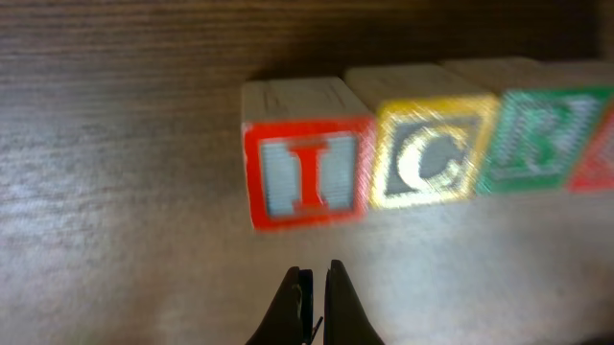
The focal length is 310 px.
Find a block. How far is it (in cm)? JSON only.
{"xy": [308, 120], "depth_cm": 6.5}
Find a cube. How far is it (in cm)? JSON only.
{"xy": [554, 99], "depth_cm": 7.4}
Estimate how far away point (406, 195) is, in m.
0.082
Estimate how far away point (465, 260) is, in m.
0.152
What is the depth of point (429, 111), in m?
0.070
